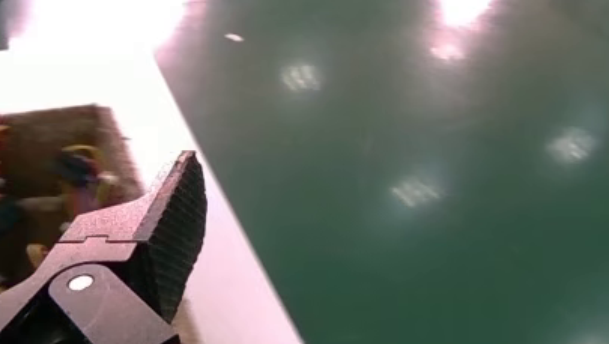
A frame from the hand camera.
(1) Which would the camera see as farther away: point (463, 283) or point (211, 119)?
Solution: Checking point (463, 283) against point (211, 119), the farther from the camera turns out to be point (211, 119).
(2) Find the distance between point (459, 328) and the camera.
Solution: From the viewpoint of this photo, point (459, 328) is 156 centimetres away.
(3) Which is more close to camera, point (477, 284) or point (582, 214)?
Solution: In this photo, of point (477, 284) and point (582, 214), the one closer to the camera is point (477, 284).
